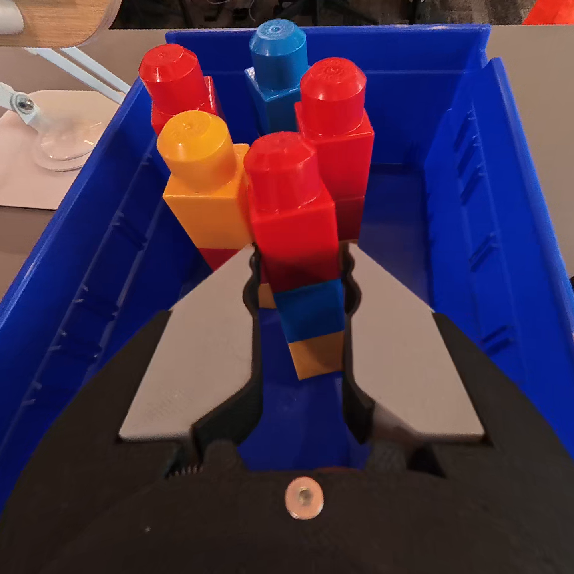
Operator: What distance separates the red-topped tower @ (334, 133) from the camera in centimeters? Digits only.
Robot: 14
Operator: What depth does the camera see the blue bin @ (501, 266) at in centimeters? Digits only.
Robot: 14
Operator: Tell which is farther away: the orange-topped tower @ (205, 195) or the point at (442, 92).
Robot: point at (442, 92)
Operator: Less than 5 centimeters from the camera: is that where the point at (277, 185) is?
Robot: Nope
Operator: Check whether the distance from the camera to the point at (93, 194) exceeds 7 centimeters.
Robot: Yep
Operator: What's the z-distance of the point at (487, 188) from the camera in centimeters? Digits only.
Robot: 16
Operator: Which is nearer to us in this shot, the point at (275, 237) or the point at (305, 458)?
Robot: point at (275, 237)
